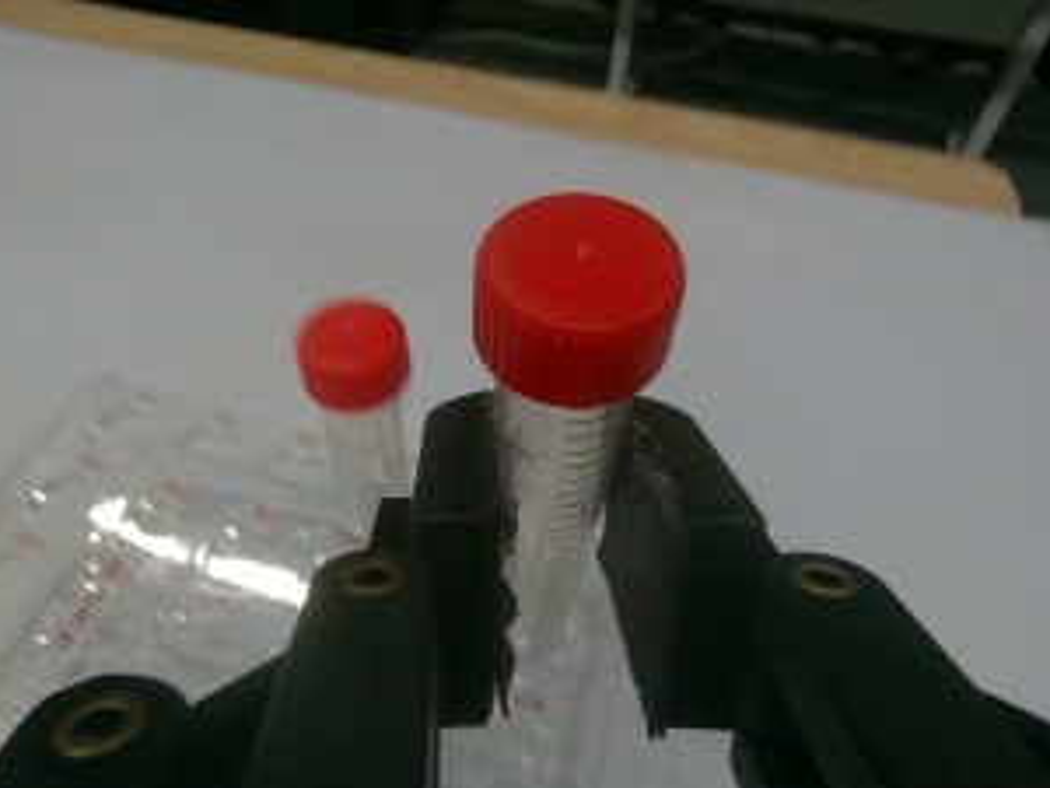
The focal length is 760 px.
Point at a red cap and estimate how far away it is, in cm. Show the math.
Pixel: (579, 264)
Edge pixels: (572, 405), (585, 199)
Span in the image = √((585 − 572)² + (405 − 199)²) = 206 px
Real span ≈ 1.8 cm
Depth = focal length × real span ÷ span in the image = 760 × 1.8 ÷ 206 = 6.6 cm
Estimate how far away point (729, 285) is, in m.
0.351
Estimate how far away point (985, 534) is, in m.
0.262
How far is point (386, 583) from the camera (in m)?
0.071
